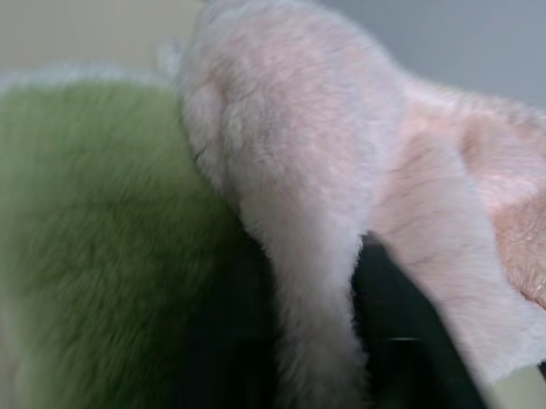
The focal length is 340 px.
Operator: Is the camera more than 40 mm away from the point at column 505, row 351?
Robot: yes
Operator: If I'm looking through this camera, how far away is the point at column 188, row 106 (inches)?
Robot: 3.2 in or so.
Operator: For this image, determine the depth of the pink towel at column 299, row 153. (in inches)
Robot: It's 2.6 in away.
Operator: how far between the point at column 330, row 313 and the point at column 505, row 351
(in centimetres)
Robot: 6.4 cm or so.
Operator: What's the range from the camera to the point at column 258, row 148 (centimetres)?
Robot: Its depth is about 6.8 cm.
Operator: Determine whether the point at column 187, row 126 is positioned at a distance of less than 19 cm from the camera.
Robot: yes
